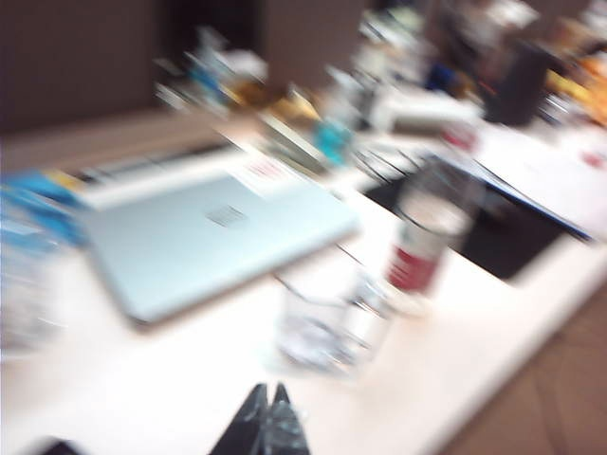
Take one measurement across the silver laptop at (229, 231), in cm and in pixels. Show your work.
Actual size ≈ 32.9 cm
Endpoints: (101, 273), (334, 197)
Apparent size = √((334 − 101)² + (273 − 197)²) = 245 px
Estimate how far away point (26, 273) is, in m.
0.354
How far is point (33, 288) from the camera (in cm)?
36.9
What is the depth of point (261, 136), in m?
0.849
